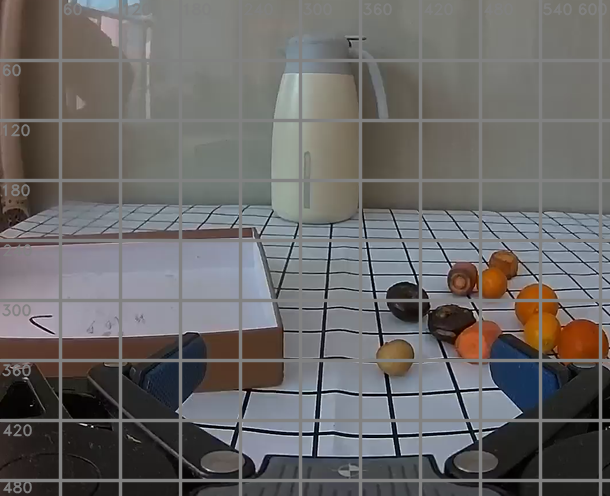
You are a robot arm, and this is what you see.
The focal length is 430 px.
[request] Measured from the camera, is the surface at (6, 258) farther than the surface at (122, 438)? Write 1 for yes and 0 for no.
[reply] 1
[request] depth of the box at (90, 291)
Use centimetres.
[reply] approximately 39.9 centimetres
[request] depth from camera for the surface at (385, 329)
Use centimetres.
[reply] approximately 35.3 centimetres
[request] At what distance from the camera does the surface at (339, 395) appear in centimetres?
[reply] approximately 27.4 centimetres
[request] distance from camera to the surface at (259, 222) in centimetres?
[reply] approximately 62.8 centimetres
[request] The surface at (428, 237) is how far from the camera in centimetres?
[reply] approximately 57.1 centimetres
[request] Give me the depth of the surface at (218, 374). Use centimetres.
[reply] approximately 27.0 centimetres
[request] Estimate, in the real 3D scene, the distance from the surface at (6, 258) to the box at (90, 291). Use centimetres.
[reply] approximately 13.0 centimetres
